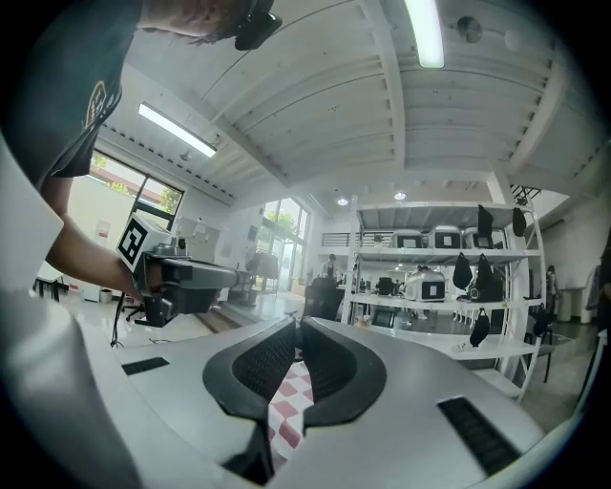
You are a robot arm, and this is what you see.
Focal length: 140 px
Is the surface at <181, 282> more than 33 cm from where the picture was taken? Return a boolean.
false

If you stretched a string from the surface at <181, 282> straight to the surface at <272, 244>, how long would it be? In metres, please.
The surface at <272, 244> lies at a distance from the surface at <181, 282> of about 4.589 m.

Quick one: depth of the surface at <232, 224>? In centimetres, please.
In camera coordinates, the surface at <232, 224> has a depth of 346.3 cm.

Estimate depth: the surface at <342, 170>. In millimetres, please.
Along the camera's viewing axis, the surface at <342, 170> is 2100 mm out.

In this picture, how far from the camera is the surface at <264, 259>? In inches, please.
The range from the camera to the surface at <264, 259> is 169.2 in.

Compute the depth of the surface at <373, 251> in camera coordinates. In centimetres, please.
The surface at <373, 251> has a depth from the camera of 114.8 cm.

